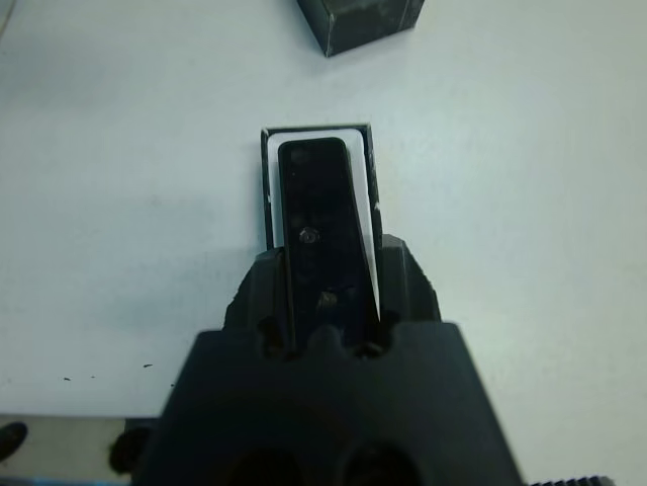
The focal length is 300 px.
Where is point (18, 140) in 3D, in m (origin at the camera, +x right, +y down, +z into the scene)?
(-0.159, -0.060, 0.145)

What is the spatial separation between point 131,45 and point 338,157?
133 mm

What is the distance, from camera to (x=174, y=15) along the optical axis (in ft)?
0.519

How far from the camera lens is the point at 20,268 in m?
0.138

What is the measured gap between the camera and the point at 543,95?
0.546ft

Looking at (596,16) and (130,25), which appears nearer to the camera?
(130,25)

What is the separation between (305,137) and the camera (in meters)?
0.128

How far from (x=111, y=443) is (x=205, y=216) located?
11.2 centimetres

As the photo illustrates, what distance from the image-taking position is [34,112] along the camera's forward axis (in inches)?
5.78

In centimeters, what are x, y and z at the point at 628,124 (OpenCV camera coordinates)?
(17.0, -7.8, 16.8)

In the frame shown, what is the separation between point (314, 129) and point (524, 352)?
5.77 inches

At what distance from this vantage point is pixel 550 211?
6.23 inches

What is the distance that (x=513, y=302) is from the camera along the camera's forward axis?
151 mm

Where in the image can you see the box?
[268, 193]

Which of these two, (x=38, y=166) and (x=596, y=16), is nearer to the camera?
(x=38, y=166)

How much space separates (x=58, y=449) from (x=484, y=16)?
313 millimetres

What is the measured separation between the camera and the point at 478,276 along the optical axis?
0.499 ft
